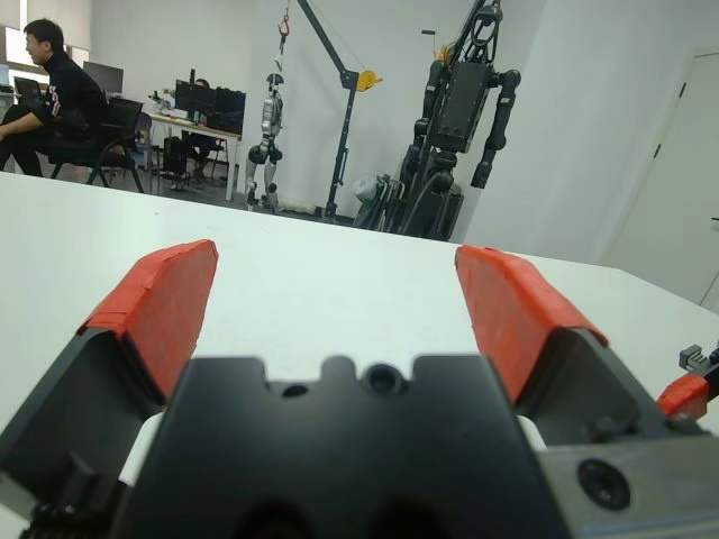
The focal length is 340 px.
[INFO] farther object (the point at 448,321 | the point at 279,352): The point at 448,321
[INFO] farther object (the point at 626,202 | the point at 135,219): The point at 626,202
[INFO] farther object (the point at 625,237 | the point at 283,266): The point at 625,237
